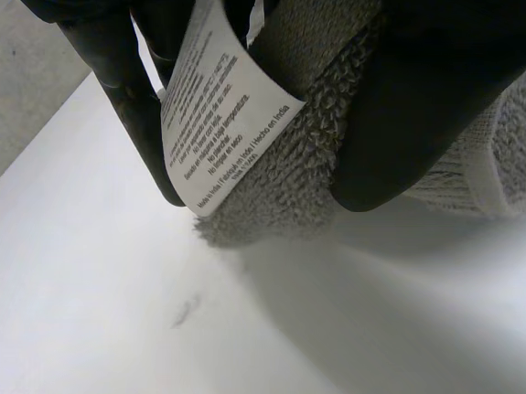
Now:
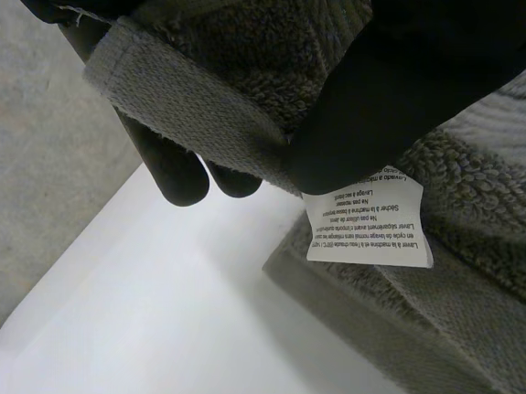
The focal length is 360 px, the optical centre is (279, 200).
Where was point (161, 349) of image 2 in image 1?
[71, 234]
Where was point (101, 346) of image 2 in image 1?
[34, 240]
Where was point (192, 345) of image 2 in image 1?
[87, 229]
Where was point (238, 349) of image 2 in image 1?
[108, 227]
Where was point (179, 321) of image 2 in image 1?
[81, 220]
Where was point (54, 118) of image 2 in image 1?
out of view
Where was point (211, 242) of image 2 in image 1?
[101, 176]
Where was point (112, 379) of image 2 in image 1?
[43, 254]
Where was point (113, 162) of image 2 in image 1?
[29, 112]
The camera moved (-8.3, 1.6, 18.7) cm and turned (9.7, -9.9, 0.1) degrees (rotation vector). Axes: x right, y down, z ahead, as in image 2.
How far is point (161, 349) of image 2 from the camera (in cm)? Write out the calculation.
Match in image 1: (71, 234)
Lens distortion: small
Without the rotation = (71, 234) rotated by (-9.7, 9.9, -0.1) degrees = (143, 292)
Parallax in y = 292 - 349 = -57 px
Pixels from centre = 292 - 200 = 92 px
Depth = (focal length × move down - pixels from centre × move ahead) / parallax = (360 × 1.6 - 92 × 18.7) / (-57) = (576 - 1720.4) / (-57) = -1144.4 / (-57) = 20.1 cm
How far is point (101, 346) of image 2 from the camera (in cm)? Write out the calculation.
Match in image 1: (34, 240)
Lens distortion: small
Without the rotation = (34, 240) rotated by (-9.7, 9.9, -0.1) degrees = (110, 297)
Parallax in y = 297 - 346 = -49 px
Pixels from centre = 297 - 200 = 97 px
Depth = (focal length × move down - pixels from centre × move ahead) / parallax = (360 × 1.6 - 97 × 18.7) / (-49) = (576 - 1813.9) / (-49) = -1237.9 / (-49) = 25.3 cm
